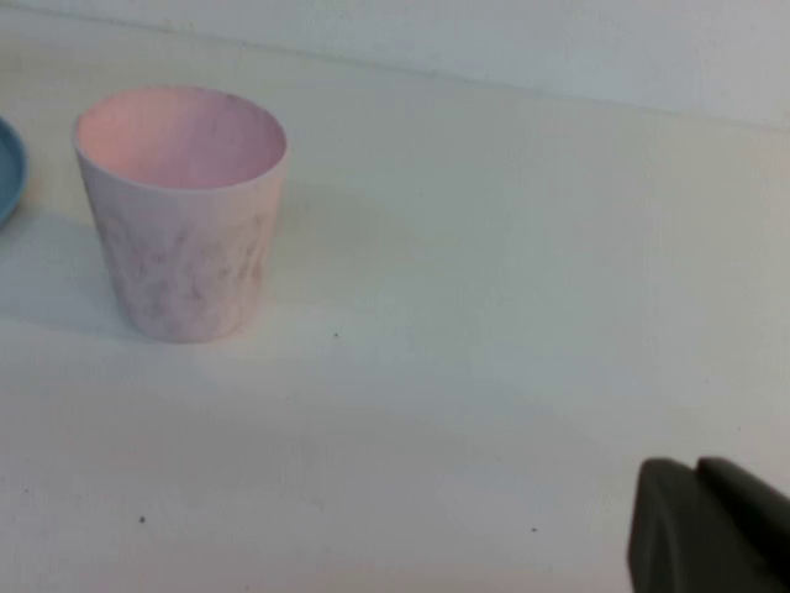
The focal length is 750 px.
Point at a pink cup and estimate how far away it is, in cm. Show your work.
Position in the image: (182, 163)
Edge pixels: (166, 87), (229, 332)
Size in pixels = √((229 − 166)² + (332 − 87)²) = 253 px
Actual size ≈ 10.4 cm
Distance from the camera = focal length × actual size / size in pixels = 750 × 10.4 / 253 = 30.8 cm
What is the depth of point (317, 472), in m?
0.286
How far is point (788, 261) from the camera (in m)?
0.462
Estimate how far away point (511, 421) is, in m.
0.324
